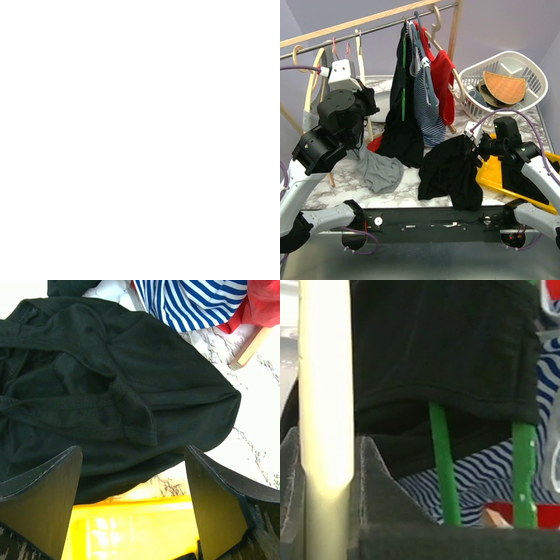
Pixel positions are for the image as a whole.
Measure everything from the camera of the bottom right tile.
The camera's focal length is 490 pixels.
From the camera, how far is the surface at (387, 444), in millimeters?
330 millimeters.

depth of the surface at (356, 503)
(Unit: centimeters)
9.3 centimeters.

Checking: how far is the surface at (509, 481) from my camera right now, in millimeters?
397 millimeters.

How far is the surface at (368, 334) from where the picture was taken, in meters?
0.364 meters.

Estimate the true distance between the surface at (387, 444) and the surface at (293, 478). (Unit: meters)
0.226 meters.

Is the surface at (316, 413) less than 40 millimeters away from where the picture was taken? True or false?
False.

